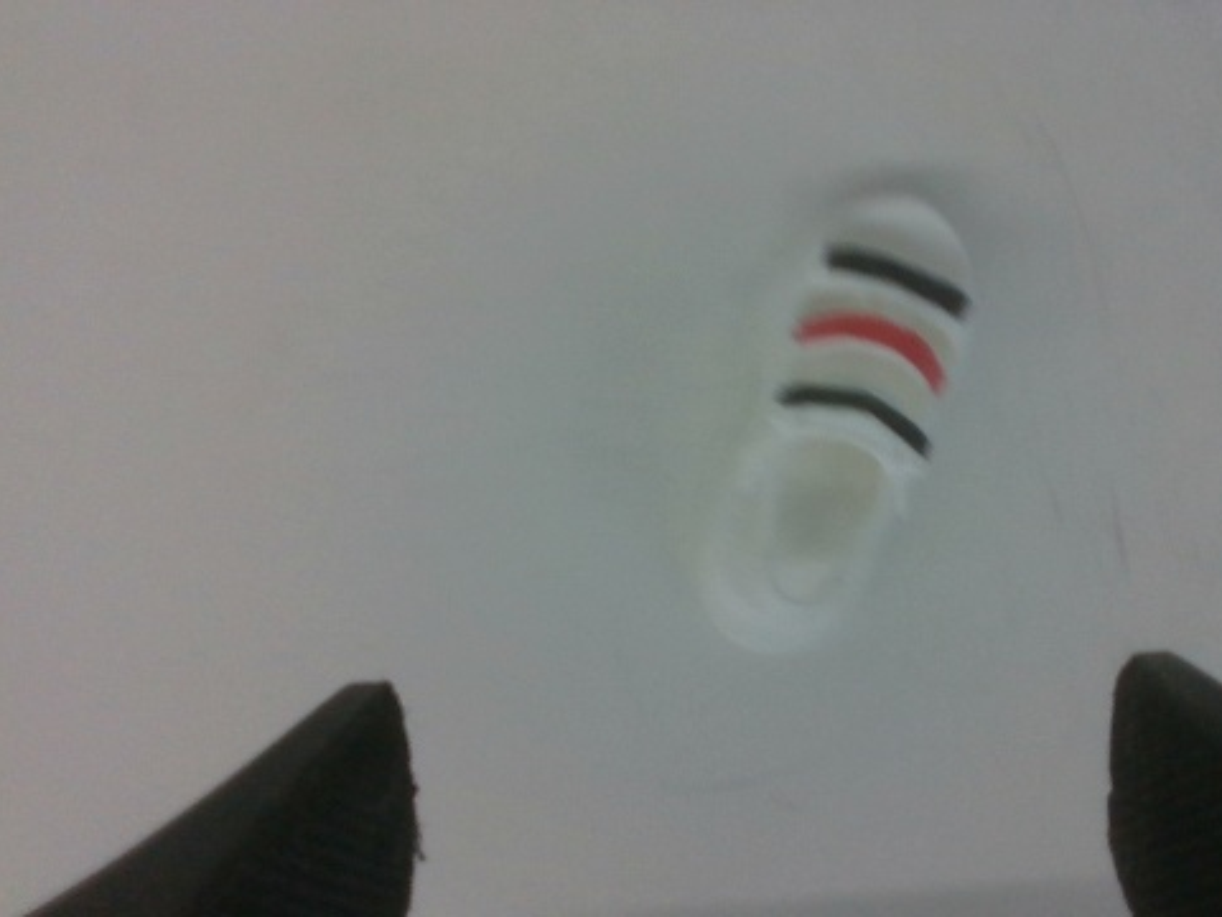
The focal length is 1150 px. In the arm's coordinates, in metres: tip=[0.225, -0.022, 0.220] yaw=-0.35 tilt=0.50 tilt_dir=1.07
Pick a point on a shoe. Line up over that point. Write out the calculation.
Shoe: pixel (836, 419)
Spot straight below the gripper: (700, 647)
Error right in the image ≈ 0.038 m
Error up in the image ≈ 0.060 m
Image right, in the arm's axes = (cos(yaw), sin(yaw)) = (cos(-0.35), sin(-0.35)) = (0.939, -0.343)
Image up, in the arm's axes = (-sin(yaw), cos(yaw)) = (0.343, 0.939)
Move = error right · image right + error up · image up = 0.038 · (0.939, -0.343) + 0.060 · (0.343, 0.939) = (0.056, 0.043) m
Target = tip + move = (0.225, -0.022) + (0.056, 0.043) = (0.281, 0.021) m
Length of the move = √(0.056² + 0.043²) = 0.071 m
Lined up to begin with (within 0.02 m)? 0.071 ≥ 0.02, so no
